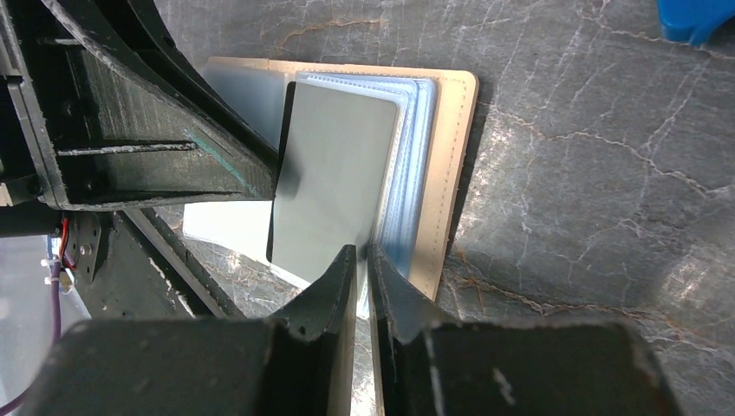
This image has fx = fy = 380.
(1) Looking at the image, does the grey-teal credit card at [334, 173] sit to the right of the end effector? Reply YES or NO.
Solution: NO
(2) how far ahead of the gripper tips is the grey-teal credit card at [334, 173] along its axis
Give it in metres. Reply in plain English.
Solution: In the gripper's forward direction, the gap from the tips to the grey-teal credit card at [334, 173] measures 0.030 metres.
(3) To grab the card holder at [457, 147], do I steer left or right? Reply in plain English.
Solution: Relative to my fingers, the card holder at [457, 147] is on my right.
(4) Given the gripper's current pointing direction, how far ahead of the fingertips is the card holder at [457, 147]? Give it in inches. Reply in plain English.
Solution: Only counting the approach direction, the card holder at [457, 147] is forward of the fingertip plane by 0.8 inches.
